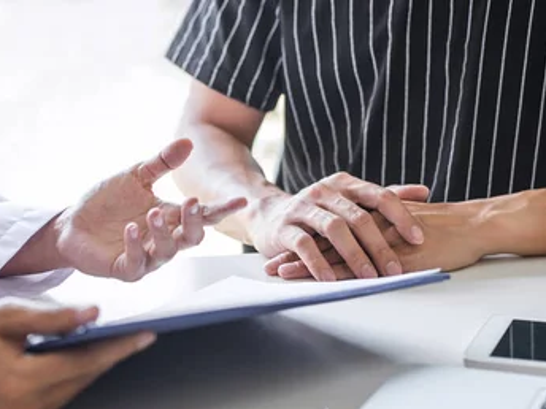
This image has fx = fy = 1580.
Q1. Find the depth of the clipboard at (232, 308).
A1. The camera is 101cm from the clipboard at (232, 308).

